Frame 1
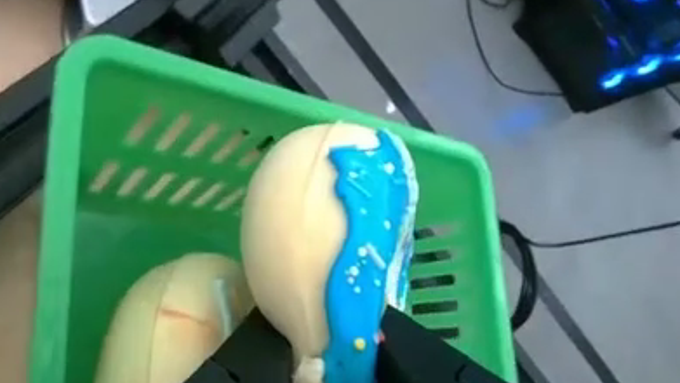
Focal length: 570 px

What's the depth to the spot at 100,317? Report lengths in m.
0.13 metres
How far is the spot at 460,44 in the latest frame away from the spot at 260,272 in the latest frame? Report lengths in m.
1.88 metres
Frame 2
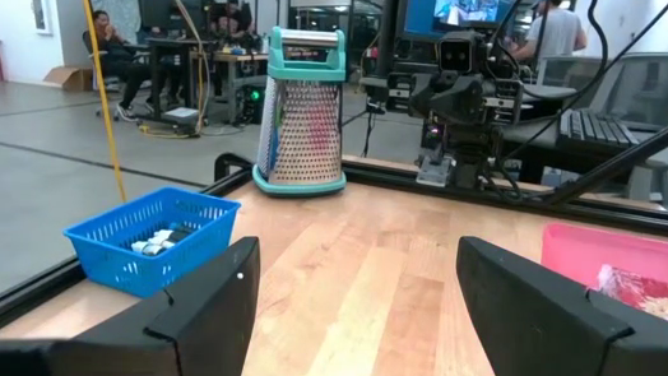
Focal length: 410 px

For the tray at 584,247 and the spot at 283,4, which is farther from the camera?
the spot at 283,4
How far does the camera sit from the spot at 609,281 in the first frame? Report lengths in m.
2.10 metres
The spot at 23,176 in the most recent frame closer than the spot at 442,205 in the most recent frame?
no
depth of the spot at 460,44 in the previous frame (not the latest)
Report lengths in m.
1.86 metres
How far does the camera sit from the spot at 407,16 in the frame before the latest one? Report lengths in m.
1.72 metres
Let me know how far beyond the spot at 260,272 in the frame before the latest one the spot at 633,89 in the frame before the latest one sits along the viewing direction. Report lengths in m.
2.06 metres
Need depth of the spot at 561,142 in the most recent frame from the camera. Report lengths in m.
0.88 metres
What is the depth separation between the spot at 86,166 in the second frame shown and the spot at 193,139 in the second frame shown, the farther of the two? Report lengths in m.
0.96 metres
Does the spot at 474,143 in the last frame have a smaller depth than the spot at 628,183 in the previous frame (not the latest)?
yes
